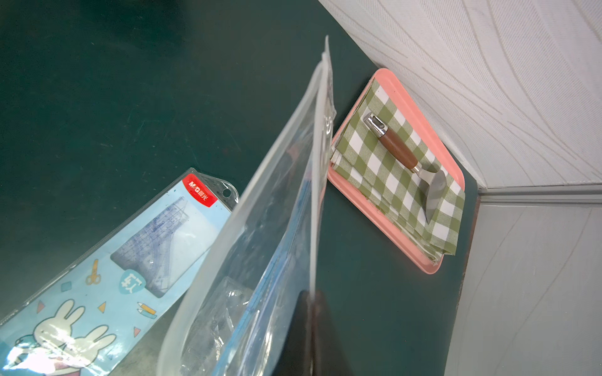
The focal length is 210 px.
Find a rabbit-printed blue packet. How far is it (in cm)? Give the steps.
Pixel: (78, 326)
Opposite edges: (91, 249), (152, 325)
Size in pixels = sqrt((152 - 91)^2 + (325 - 249)^2) = 97 px
Actual size ≈ 8.3 cm
Depth = focal length * actual size / size in pixels = 210 * 8.3 / 97 = 18.0 cm
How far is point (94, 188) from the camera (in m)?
0.189
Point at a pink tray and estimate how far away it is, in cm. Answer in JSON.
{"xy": [383, 76], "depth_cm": 36.4}
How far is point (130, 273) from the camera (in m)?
0.191
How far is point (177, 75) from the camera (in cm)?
22.6
